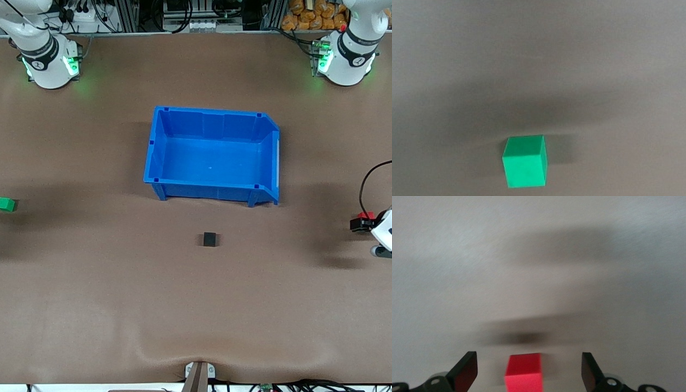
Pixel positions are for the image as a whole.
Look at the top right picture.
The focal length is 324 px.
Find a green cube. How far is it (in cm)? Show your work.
Pixel: (525, 161)
Opposite edges: (522, 136), (527, 187)
Size in the image = sqrt((527 - 522)^2 + (187 - 136)^2) = 51 px
Actual size: about 4.8 cm
Distance = focal length * actual size / size in the image = 324 * 4.8 / 51 = 30.5 cm
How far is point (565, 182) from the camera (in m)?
0.340
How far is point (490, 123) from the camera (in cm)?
31.1
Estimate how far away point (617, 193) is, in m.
0.345
